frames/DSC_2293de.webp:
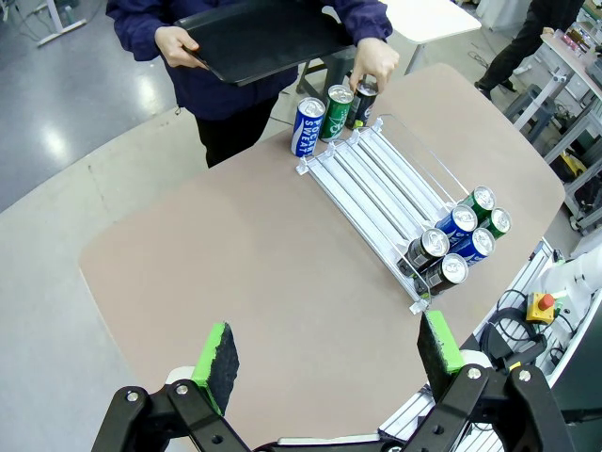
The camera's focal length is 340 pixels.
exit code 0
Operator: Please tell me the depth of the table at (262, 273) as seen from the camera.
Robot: 0.606 m
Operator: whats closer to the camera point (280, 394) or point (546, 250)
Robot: point (280, 394)
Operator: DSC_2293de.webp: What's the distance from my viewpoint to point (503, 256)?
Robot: 0.698 m
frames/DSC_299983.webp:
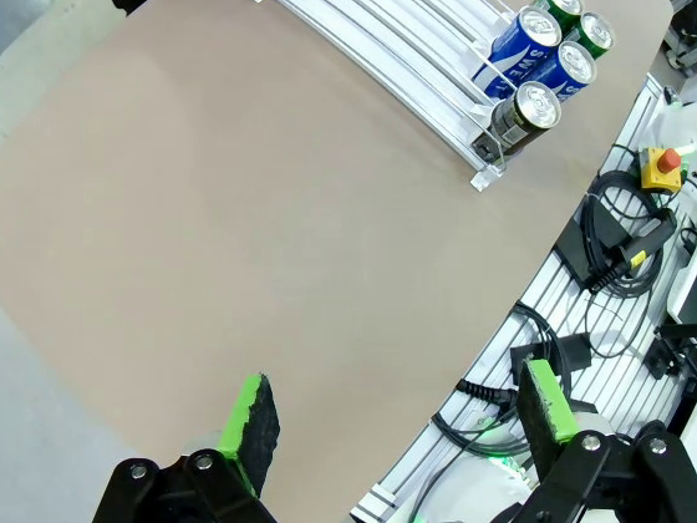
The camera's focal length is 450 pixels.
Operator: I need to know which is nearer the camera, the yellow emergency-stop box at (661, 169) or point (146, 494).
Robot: point (146, 494)
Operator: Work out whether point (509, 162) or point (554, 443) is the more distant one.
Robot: point (509, 162)
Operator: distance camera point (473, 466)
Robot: 0.585 m
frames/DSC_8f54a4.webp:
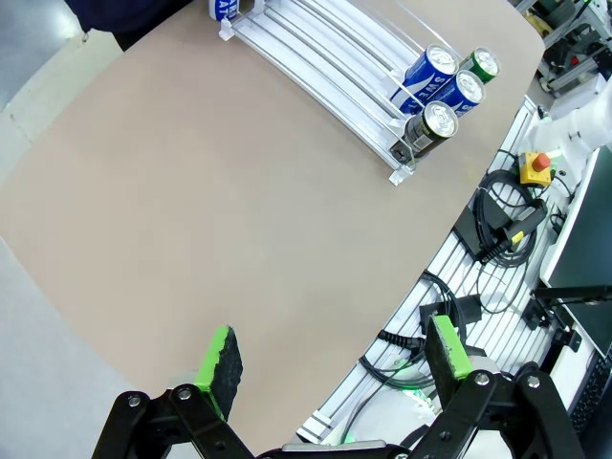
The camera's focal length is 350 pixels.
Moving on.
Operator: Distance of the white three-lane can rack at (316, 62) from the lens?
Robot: 0.513 m
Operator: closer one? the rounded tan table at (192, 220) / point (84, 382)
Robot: the rounded tan table at (192, 220)
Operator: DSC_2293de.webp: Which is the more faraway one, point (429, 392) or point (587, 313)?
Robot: point (587, 313)
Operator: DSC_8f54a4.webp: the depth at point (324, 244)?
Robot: 0.487 m
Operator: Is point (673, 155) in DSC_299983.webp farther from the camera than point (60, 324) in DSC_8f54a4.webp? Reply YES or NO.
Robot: NO
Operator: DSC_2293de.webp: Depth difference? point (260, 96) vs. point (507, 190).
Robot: 0.137 m
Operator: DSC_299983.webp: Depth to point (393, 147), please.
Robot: 0.501 m
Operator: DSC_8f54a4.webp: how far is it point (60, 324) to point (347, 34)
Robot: 1.394 m
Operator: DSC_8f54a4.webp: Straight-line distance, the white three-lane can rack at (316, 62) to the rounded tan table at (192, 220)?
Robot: 0.314 m
